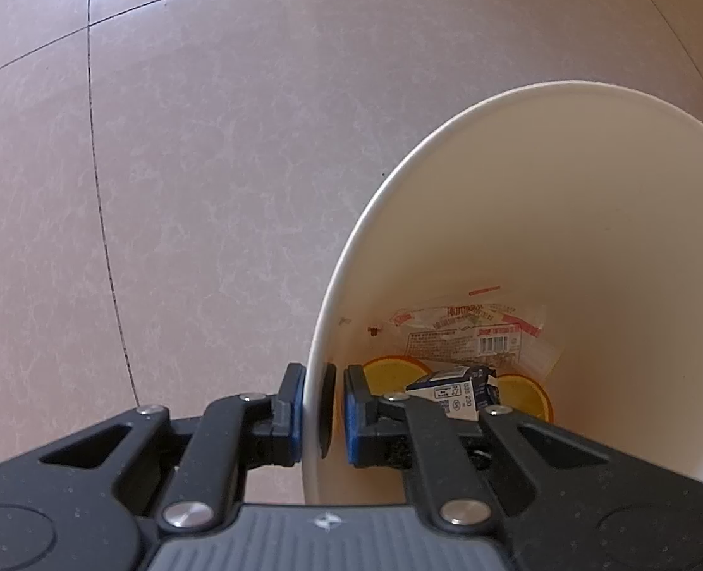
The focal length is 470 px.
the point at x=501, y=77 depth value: 40.2 centimetres
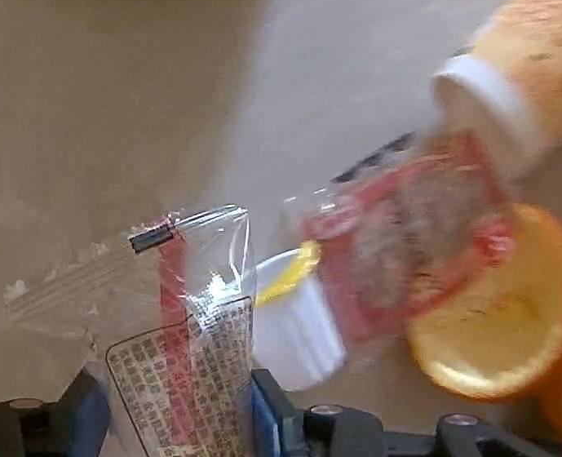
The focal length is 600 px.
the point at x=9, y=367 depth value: 23.2 centimetres
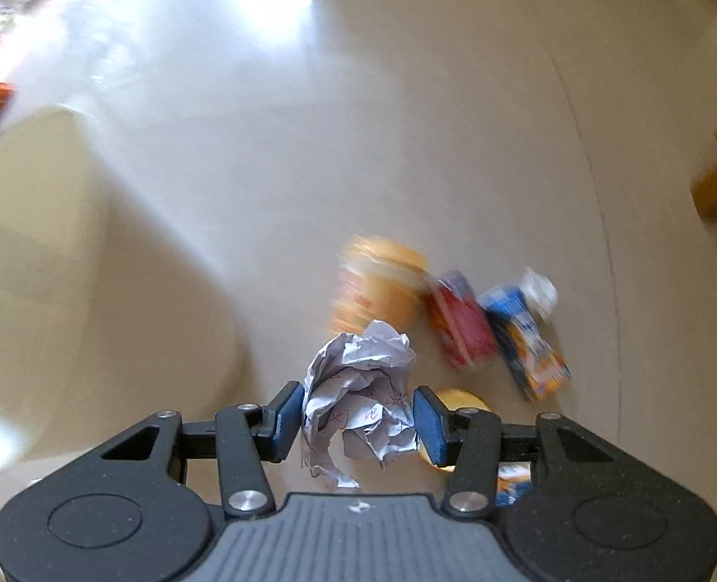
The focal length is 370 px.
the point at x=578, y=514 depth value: 4.5 centimetres
